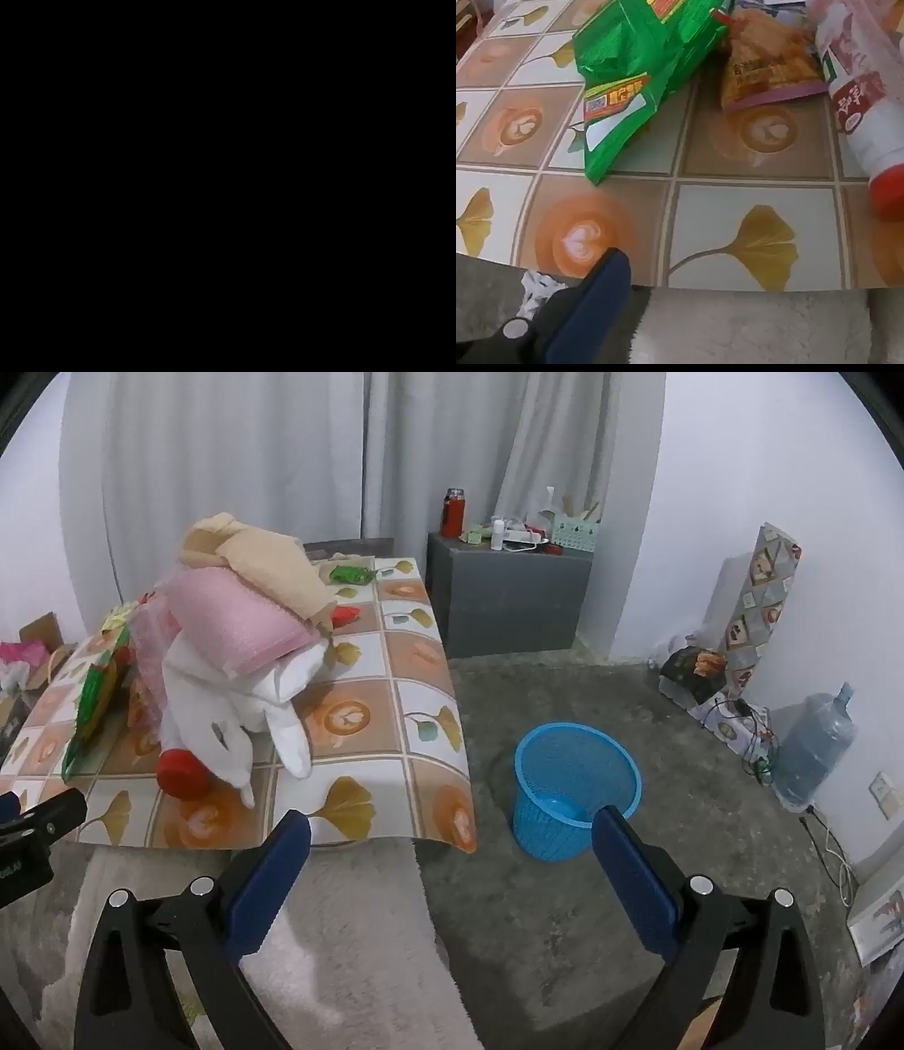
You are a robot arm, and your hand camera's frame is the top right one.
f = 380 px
How far off is pixel (470, 21) from whoever took this picture (centimetres)? Roughly is fine. Answer in JSON. Answer: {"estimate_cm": 101}
depth from camera for pixel (675, 207)
[centimetres] Roughly is fine. Answer in JSON. Answer: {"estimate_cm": 23}
how far apart pixel (815, 157) and pixel (470, 21)
[centimetres] Roughly is fine. Answer in JSON. Answer: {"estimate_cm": 122}
Which is the closer of the two, pixel (776, 109) or pixel (879, 171)? Answer in JSON. Answer: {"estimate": "pixel (879, 171)"}
Can you see whether pixel (815, 157) or pixel (707, 86) is farther from the camera? Answer in JSON. Answer: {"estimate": "pixel (707, 86)"}
Find the distance between pixel (718, 125) and the camera. [centimetres] Roughly is fine. Answer in JSON. Answer: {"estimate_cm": 26}
What's the straight distance from pixel (675, 207) over to pixel (776, 109) (centimetres)? Roughly is fine. Answer in JSON. Answer: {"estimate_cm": 11}
